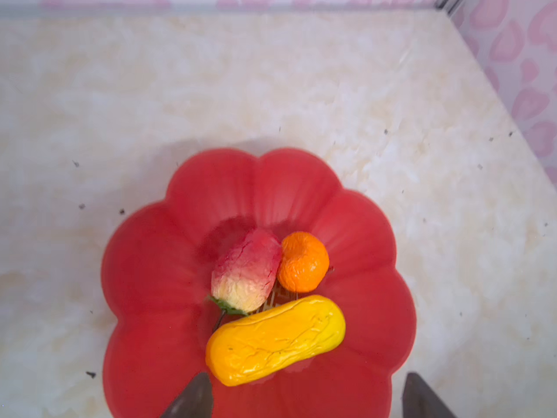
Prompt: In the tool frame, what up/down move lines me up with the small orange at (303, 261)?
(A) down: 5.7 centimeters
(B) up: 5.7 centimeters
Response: A

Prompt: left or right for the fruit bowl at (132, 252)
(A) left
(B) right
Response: A

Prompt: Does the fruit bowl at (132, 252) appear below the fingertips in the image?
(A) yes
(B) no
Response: B

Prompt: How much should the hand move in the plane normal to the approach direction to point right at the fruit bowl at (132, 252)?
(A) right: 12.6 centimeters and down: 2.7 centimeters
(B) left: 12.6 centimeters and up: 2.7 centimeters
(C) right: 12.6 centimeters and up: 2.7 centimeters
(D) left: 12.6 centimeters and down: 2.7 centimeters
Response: D

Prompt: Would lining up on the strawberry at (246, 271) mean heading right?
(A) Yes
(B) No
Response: B

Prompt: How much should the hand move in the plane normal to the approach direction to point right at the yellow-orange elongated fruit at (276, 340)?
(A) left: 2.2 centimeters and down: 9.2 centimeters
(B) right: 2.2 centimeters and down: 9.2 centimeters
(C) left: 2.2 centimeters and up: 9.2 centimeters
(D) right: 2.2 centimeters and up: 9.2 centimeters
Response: A

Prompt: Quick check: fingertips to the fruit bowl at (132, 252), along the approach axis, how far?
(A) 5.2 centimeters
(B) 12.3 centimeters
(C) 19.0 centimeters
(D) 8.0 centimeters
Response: B

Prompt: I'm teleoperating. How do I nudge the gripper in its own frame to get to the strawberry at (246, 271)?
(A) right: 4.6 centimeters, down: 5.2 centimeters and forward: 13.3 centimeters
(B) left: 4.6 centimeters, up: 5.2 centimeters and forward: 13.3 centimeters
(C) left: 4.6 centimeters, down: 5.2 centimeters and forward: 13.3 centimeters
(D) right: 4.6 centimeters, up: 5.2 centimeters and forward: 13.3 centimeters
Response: C

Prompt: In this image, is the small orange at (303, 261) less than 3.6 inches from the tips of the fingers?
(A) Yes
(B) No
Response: B

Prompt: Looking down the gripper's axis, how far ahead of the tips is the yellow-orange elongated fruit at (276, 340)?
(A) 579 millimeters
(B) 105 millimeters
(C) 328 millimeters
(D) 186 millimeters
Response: B

